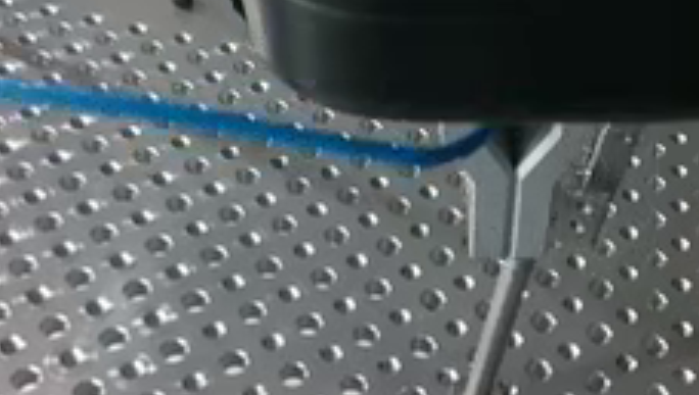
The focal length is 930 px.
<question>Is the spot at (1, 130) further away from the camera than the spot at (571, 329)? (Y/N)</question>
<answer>Y</answer>
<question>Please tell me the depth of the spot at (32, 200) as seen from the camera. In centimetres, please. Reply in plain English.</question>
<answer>It's 35.6 cm away.</answer>
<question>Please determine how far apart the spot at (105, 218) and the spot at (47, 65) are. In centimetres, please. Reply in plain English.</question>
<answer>About 8.9 cm, straight-line.</answer>
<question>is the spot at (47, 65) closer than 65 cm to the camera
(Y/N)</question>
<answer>Y</answer>
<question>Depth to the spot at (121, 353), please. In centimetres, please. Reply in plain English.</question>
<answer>31.2 cm or so.</answer>
